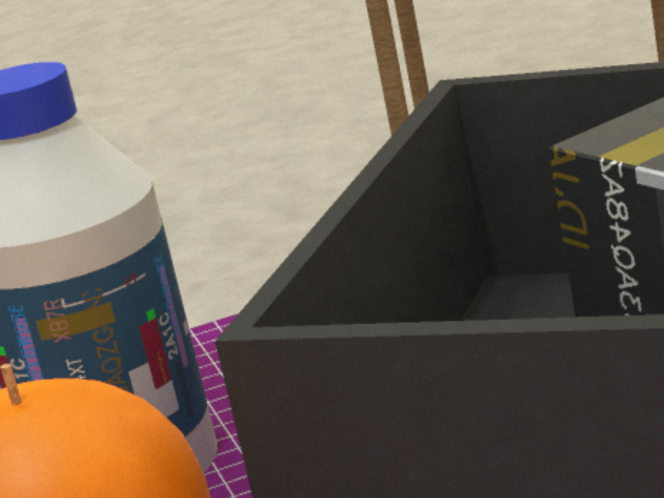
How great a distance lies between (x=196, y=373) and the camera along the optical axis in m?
0.527

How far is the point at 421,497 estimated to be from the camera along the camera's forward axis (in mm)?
427

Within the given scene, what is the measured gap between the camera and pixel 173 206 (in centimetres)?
294.0

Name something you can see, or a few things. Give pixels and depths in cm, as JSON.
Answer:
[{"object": "bottle", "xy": [69, 254], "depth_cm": 48.4}]

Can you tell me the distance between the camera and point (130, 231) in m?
0.494

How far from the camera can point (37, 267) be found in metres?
0.484

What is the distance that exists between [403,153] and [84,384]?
0.151 m

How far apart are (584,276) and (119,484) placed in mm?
166

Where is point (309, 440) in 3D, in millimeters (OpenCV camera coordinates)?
(-6, 48, 431)

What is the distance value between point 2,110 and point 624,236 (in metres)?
0.177

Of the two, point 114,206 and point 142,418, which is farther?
point 114,206

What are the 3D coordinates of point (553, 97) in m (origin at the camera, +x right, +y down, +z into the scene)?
(0.074, -0.051, 0.580)

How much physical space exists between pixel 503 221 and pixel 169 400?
0.501 ft

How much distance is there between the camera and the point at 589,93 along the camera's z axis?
0.575 metres

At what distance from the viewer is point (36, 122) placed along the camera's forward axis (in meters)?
0.486

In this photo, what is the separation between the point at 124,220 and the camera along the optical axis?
0.491 meters
